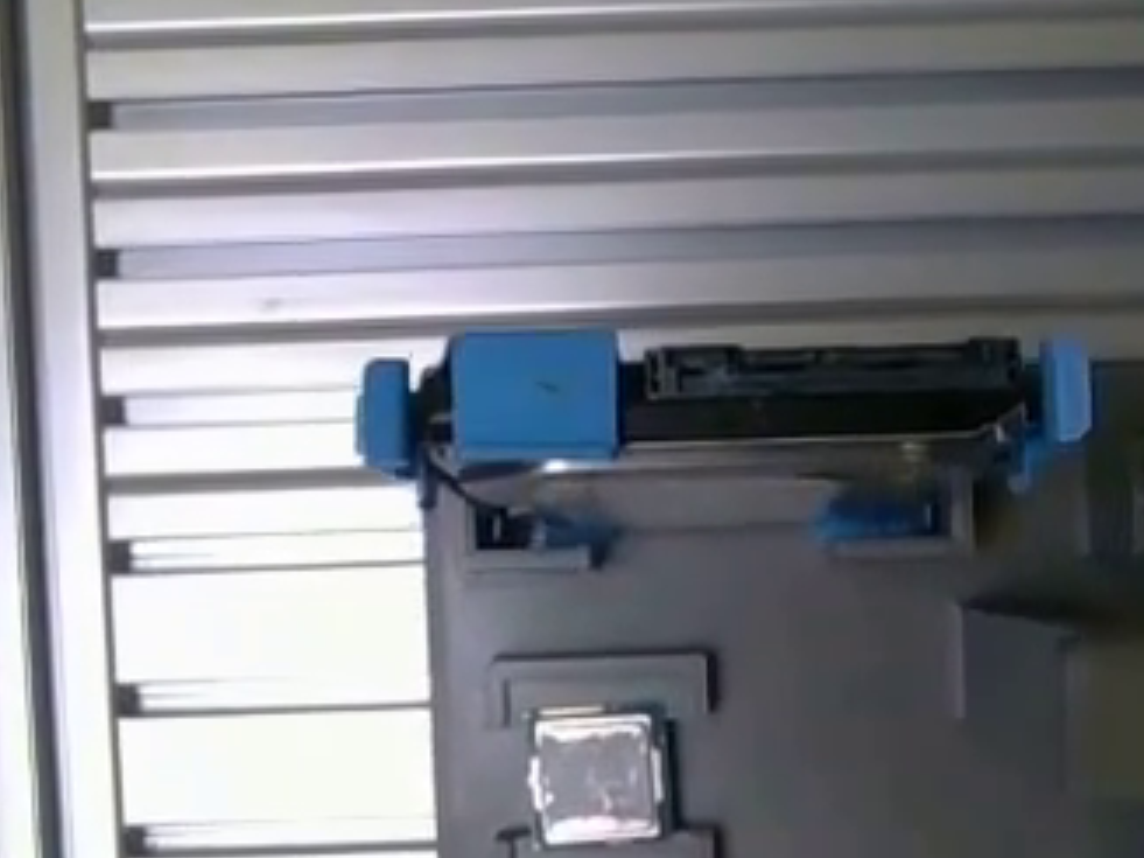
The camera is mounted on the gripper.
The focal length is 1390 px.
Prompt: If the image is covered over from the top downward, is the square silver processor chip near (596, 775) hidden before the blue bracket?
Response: No.

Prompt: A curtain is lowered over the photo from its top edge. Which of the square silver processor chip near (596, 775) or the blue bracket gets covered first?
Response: The blue bracket.

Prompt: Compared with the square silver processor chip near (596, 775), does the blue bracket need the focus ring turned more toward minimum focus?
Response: Yes.

